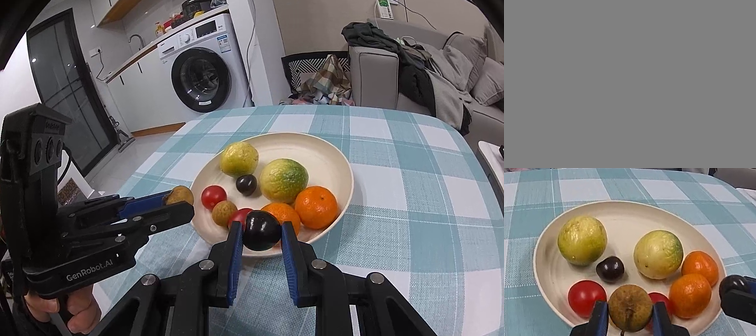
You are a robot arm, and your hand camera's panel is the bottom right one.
Input: How wide does the brown longan at (x=631, y=308) measure (millimetres)? Answer in a sentence.
Output: The breadth of the brown longan at (x=631, y=308) is about 24 mm.
Input: Let me check the distance from the brown longan at (x=631, y=308) to the cream plate at (x=550, y=254). Report lengths in millimetres. Answer in a sentence.
Output: The 3D distance between the brown longan at (x=631, y=308) and the cream plate at (x=550, y=254) comes to 135 mm.
Input: Along the viewing direction, how far away is the brown longan at (x=631, y=308) (millimetres)? Answer in a sentence.
Output: The z-distance from the camera to the brown longan at (x=631, y=308) is 114 mm.
Input: From the camera, how far is the cream plate at (x=550, y=254) (millimetres)? Answer in a sentence.
Output: The distance between the camera and the cream plate at (x=550, y=254) comes out to 218 mm.
